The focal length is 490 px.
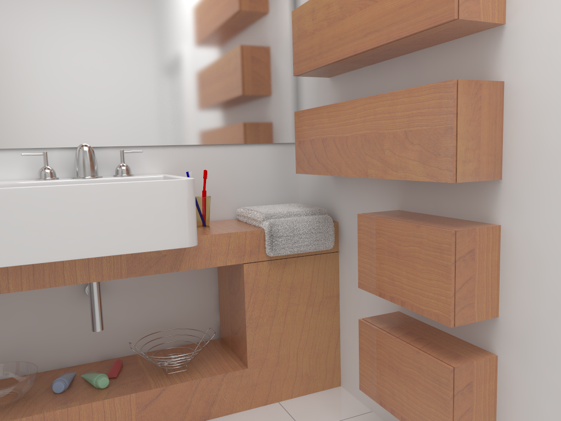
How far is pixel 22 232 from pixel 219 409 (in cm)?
99

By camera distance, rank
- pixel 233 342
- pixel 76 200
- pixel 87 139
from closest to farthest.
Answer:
pixel 76 200, pixel 87 139, pixel 233 342

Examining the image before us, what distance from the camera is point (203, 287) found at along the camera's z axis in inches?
84.9

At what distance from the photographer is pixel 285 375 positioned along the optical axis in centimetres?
196

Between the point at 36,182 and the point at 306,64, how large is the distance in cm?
106

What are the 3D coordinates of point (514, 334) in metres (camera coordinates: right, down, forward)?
(0.60, 0.32, 1.24)

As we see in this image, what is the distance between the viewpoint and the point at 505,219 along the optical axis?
1235mm

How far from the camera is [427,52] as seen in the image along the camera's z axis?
56.9 inches

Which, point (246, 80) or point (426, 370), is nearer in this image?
point (426, 370)

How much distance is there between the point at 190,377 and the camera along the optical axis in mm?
1823

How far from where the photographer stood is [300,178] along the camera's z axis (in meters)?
2.28

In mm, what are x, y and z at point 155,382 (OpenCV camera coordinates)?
(-459, 635, 1791)

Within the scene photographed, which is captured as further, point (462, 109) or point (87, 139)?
point (87, 139)

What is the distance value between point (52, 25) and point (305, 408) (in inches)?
68.8

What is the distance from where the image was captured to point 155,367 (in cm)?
192

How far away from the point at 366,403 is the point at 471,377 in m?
0.74

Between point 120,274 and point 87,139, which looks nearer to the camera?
point 120,274

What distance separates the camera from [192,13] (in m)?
2.02

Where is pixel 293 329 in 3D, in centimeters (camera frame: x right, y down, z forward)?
(5, 48, 196)

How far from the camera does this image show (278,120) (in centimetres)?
222

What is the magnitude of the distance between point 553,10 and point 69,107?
1.61 meters

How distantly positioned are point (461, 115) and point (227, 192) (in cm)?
121

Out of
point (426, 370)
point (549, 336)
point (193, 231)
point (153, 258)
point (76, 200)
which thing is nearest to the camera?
point (549, 336)
